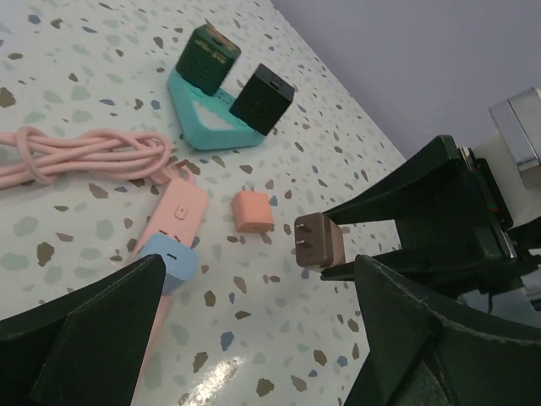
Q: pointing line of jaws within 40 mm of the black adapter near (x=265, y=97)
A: No.
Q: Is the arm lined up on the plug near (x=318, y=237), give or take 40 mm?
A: No.
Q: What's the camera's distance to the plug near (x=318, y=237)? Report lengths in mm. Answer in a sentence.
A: In camera coordinates, the plug near (x=318, y=237) has a depth of 249 mm.
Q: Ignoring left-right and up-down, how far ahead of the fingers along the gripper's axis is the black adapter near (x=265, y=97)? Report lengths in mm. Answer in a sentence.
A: Only counting the approach direction, the black adapter near (x=265, y=97) is forward of the fingertip plane by 286 mm.
